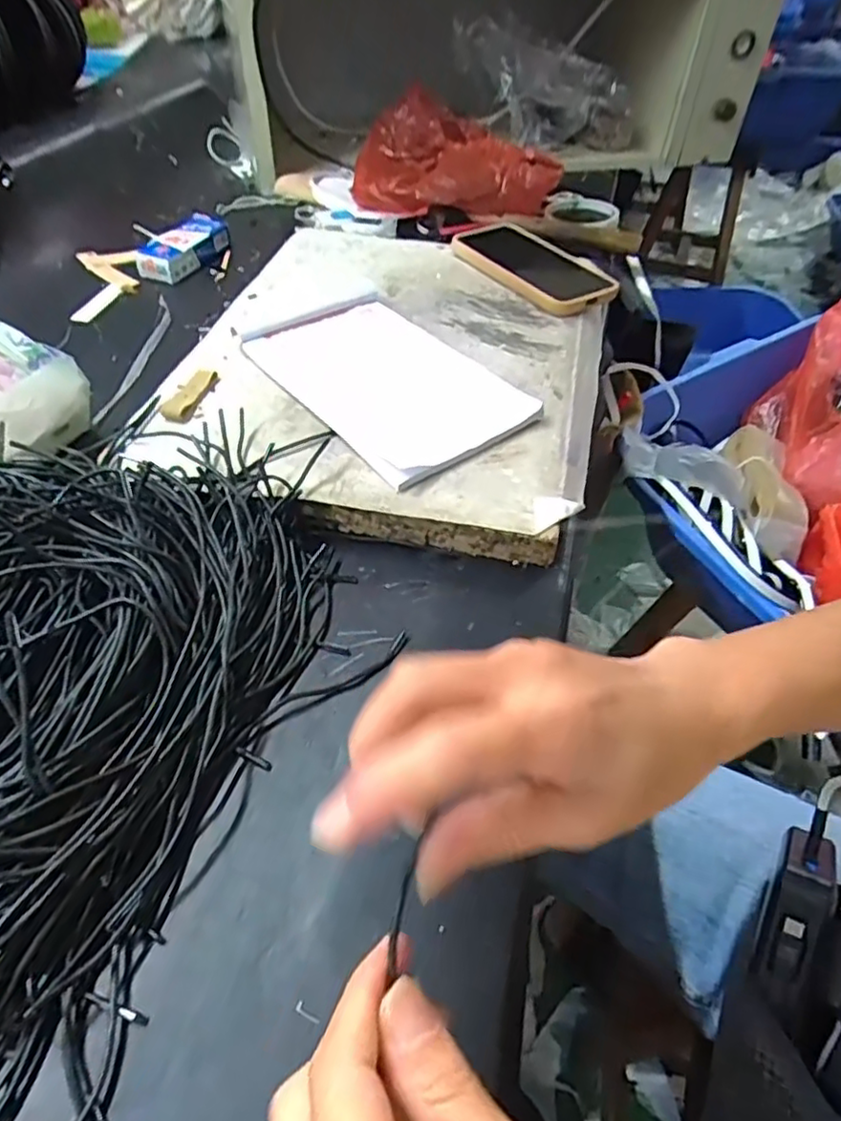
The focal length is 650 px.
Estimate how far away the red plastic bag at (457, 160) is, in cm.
78.7
